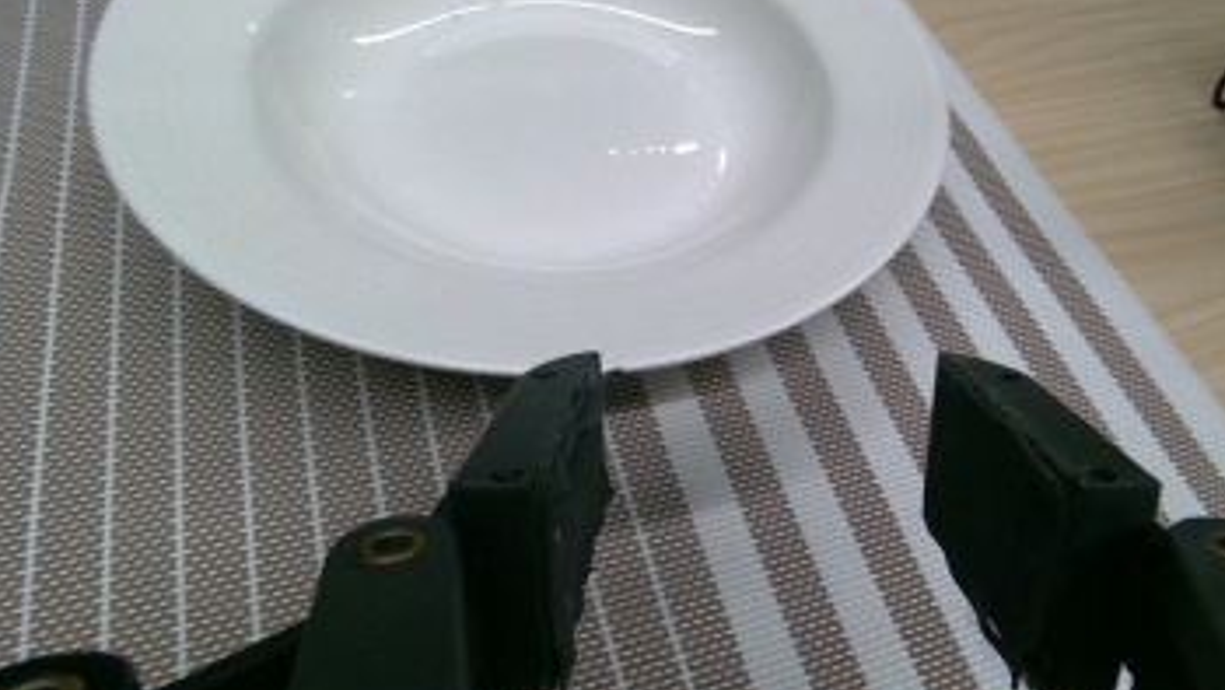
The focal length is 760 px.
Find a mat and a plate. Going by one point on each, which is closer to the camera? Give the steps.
Mat: pixel (176, 485), depth ≈ 15.7 cm
Plate: pixel (505, 131), depth ≈ 21.9 cm
Depths: 15.7 < 21.9
Closer: mat
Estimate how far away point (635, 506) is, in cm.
16.8
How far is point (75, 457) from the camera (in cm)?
15.7
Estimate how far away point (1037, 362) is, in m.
0.21
